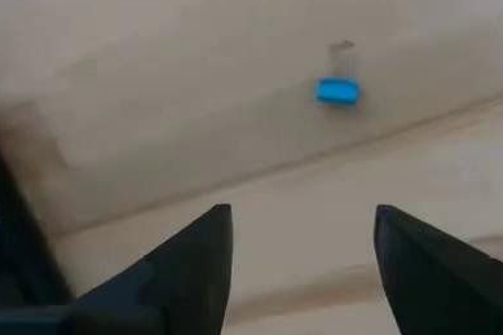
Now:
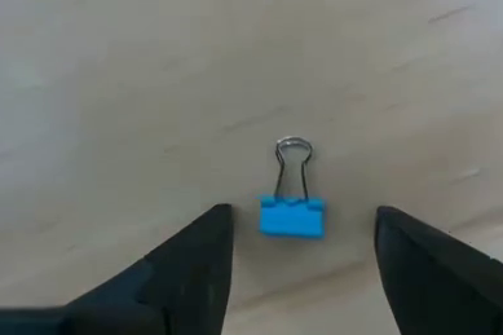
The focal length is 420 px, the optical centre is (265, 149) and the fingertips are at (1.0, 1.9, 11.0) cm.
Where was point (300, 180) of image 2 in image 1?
[349, 66]
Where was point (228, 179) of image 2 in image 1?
[296, 65]
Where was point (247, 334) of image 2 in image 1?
[302, 186]
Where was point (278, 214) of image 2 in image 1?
[329, 88]
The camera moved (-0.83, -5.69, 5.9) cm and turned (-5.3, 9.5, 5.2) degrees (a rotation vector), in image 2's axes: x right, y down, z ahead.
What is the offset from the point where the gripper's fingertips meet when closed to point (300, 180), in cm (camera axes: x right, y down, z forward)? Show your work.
Match in image 1: (349, 66)
Lens distortion: small
With the camera's turn undone = (349, 66) rotated by (5.3, -9.5, -5.2) degrees = (270, 22)
Parallax in y = 22 - 180 = -158 px
Pixels from centre = 22 - 149 = -127 px
Depth = (focal length * move down - pixels from centre * move ahead) / parallax = (420 * (-5.69) - (-127) * 5.9) / (-158) = (-2389.8 - (-749.3)) / (-158) = -1640.5 / (-158) = 10.4 cm
Right of the camera = (x - centre x) * depth / focal length = (300 - 265) * 10.4 / 420 = 0.9 cm
Down from the camera = (y - centre y) * depth / focal length = (180 - 149) * 10.4 / 420 = 0.8 cm
Offset = (right, down, depth) - fingertips = (0.9, 0.8, 10.4) - (1.0, 1.9, 11.0) = (-0.1, -1.1, -0.6) cm
Between the fingers? maybe
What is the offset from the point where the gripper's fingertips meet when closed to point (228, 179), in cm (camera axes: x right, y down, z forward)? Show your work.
Match in image 1: (296, 65)
Lens distortion: small
With the camera's turn undone = (296, 65) rotated by (5.3, -9.5, -5.2) degrees = (216, 24)
Parallax in y = 24 - 179 = -155 px
Pixels from centre = 24 - 149 = -125 px
Depth = (focal length * move down - pixels from centre * move ahead) / parallax = (420 * (-5.69) - (-125) * 5.9) / (-155) = (-2389.8 - (-737.5)) / (-155) = -1652.3 / (-155) = 10.7 cm
Right of the camera = (x - centre x) * depth / focal length = (228 - 265) * 10.7 / 420 = -0.9 cm
Down from the camera = (y - centre y) * depth / focal length = (179 - 149) * 10.7 / 420 = 0.8 cm
Offset = (right, down, depth) - fingertips = (-0.9, 0.8, 10.7) - (1.0, 1.9, 11.0) = (-1.9, -1.1, -0.3) cm
Between the fingers? maybe
